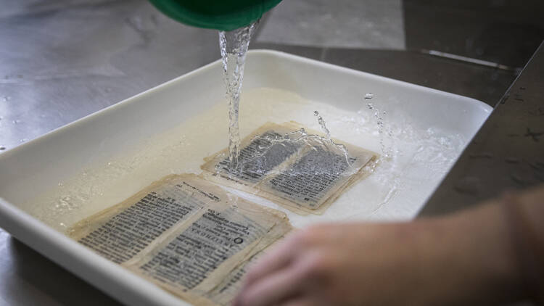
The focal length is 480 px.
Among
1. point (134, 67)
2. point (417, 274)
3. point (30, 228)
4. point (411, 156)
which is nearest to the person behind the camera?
point (417, 274)

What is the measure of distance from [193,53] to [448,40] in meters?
0.60

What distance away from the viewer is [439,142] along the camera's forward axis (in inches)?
26.4

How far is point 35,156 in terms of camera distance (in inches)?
21.7

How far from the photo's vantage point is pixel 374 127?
2.35 feet

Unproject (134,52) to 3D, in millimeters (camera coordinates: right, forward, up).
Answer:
(-300, 1044, 219)

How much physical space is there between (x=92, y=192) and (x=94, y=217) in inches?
2.1

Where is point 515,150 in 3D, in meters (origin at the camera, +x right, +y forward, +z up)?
(0.22, 0.43, 0.00)

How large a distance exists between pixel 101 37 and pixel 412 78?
703mm

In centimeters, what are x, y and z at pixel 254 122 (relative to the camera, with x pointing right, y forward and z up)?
(-3, 73, 5)

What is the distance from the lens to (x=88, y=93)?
33.7 inches

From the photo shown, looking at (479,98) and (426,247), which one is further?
(479,98)

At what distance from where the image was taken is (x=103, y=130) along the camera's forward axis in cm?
62

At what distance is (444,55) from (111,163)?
30.1 inches

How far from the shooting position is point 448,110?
2.26 feet

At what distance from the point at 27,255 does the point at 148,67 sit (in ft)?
1.89

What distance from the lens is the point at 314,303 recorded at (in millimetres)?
264

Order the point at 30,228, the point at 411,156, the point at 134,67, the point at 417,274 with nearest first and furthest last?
the point at 417,274 < the point at 30,228 < the point at 411,156 < the point at 134,67

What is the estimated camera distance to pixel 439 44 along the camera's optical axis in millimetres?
1109

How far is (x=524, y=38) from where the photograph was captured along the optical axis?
3.81ft

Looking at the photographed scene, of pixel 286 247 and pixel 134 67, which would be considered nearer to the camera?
pixel 286 247

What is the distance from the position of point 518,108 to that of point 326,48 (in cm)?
63

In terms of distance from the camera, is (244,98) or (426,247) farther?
(244,98)
